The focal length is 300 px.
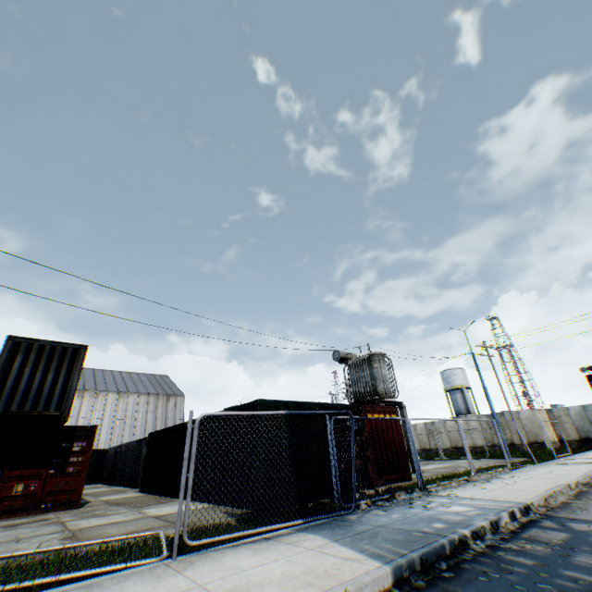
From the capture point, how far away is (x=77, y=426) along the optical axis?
12617 millimetres

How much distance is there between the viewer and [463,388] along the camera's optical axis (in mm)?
49156

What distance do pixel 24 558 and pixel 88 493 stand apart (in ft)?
54.7

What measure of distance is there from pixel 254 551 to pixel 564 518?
6.45m

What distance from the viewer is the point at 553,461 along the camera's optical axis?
17016 millimetres

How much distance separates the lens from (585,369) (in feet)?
92.9

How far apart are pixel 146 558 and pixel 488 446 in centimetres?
3478

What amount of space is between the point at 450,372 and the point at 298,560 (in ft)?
179

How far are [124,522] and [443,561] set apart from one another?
26.8 feet

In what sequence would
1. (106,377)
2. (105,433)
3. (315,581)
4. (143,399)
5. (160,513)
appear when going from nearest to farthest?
(315,581) → (160,513) → (105,433) → (143,399) → (106,377)

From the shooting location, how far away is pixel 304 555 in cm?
445

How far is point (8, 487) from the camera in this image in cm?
1075

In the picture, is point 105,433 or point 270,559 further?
point 105,433

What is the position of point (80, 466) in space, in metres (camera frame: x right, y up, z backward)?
(-8.85, -7.03, -12.19)

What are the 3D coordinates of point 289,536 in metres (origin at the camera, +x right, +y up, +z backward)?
(-0.13, -4.51, -5.56)

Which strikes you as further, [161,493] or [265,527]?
[161,493]

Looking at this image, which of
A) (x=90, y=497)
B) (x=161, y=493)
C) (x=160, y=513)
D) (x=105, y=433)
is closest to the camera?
(x=160, y=513)

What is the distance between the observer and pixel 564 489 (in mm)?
8789

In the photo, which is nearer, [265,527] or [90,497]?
[265,527]

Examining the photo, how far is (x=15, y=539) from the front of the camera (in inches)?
273

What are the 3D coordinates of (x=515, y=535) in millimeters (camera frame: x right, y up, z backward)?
(3978, -4329, -5359)

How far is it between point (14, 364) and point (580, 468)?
2316 cm

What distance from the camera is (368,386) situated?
17.9 meters
